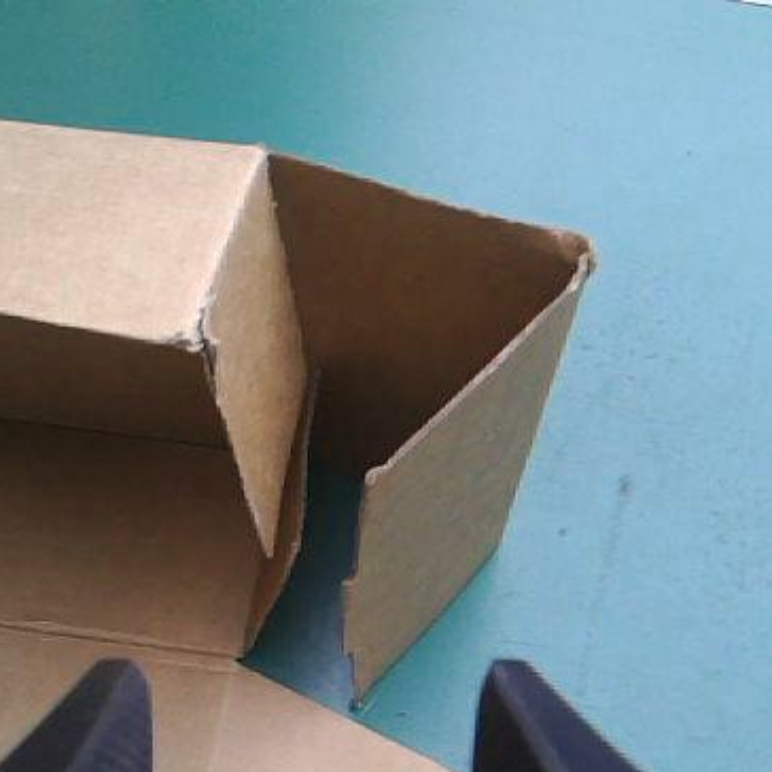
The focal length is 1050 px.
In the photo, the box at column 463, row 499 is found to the right of the gripper.
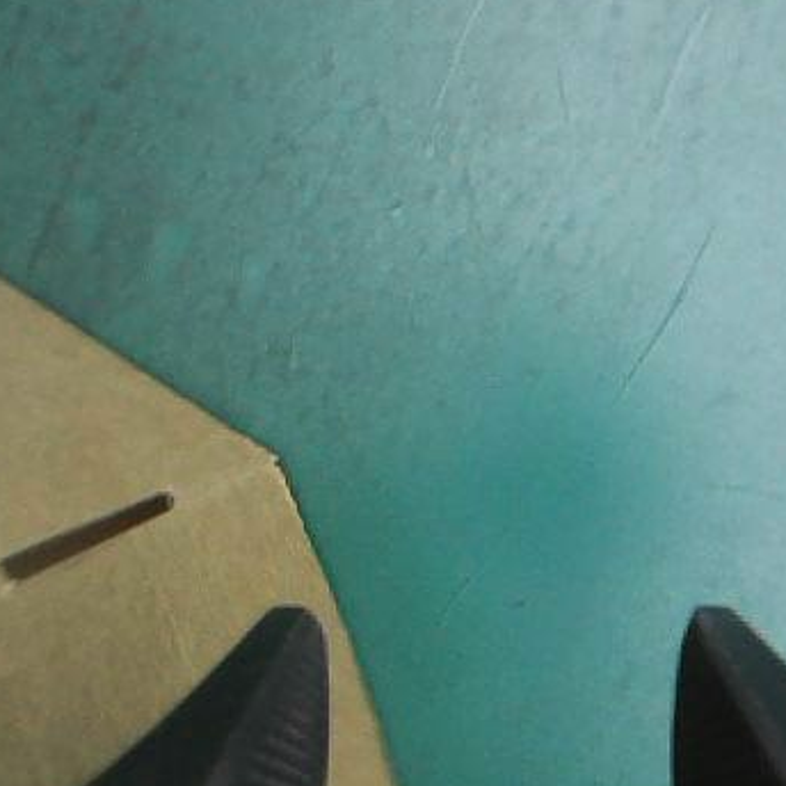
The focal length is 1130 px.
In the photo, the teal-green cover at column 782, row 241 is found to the right of the gripper.
